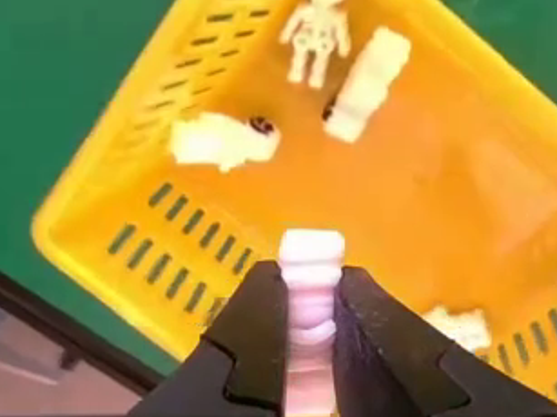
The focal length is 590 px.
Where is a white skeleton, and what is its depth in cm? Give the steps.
Pixel: (314, 31)
Opposite edges: (287, 22), (347, 24)
Size in the image = sqrt((347 - 287)**2 + (24 - 22)**2) = 60 px
Actual size ~ 1.6 cm
Distance from the camera = focal length * actual size / size in the image = 590 * 1.6 / 60 = 15.7 cm
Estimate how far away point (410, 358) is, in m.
0.071
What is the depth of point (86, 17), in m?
0.187
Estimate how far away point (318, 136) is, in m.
0.185
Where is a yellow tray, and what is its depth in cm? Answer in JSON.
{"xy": [496, 218], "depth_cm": 18.3}
